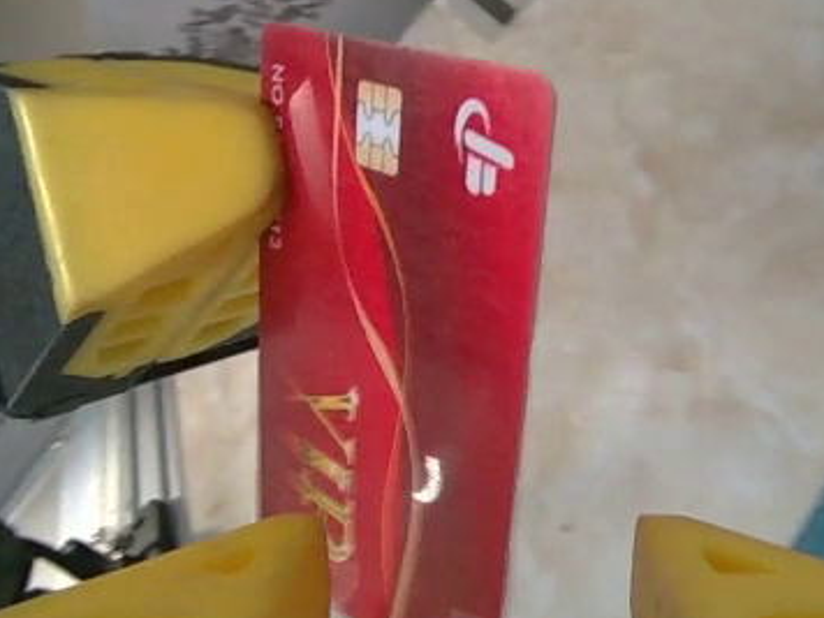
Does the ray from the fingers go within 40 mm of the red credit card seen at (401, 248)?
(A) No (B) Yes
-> B
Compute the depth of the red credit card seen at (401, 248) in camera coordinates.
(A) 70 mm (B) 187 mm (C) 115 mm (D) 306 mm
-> C
